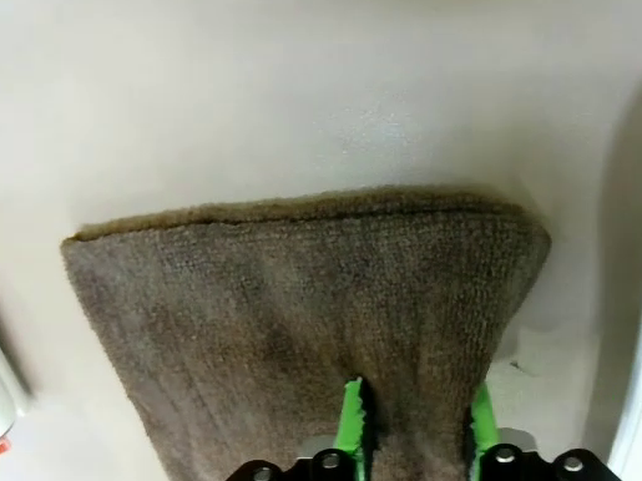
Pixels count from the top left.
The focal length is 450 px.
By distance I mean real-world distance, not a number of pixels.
The direct distance between the spot at <0, 51> and the spot at <571, 393> works out to 252 mm.
The distance between the lens and the spot at <569, 349> is 131 mm.
The spot at <211, 11> and the spot at <344, 92> sit about 46 mm from each other.
The spot at <433, 323> lies at a distance from the spot at <569, 349> of about 49 mm.
Comparing the spot at <0, 51> with the spot at <475, 434>, the object at greater depth is the spot at <0, 51>.
The camera sees the spot at <344, 92> at a depth of 120 mm.
Measured from the camera, the spot at <433, 323> is 130 mm away.
